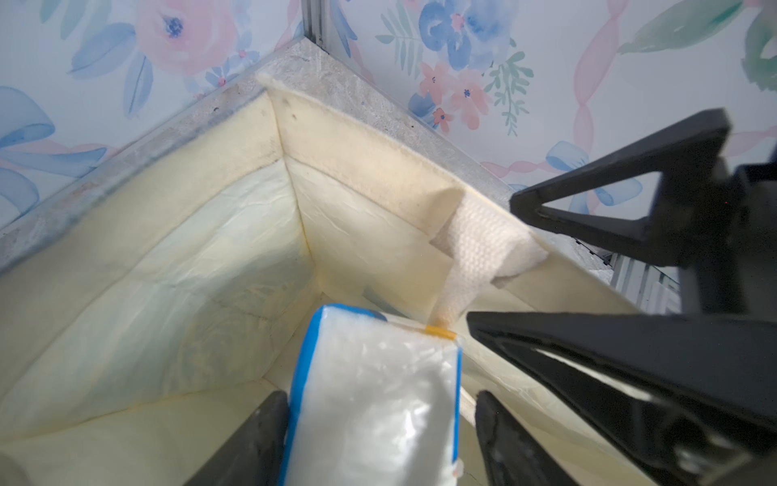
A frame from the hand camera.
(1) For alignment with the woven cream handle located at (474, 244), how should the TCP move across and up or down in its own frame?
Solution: right 3.6 centimetres / up 4.1 centimetres
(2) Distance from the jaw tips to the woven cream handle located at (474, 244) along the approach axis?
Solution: approx. 3.3 centimetres
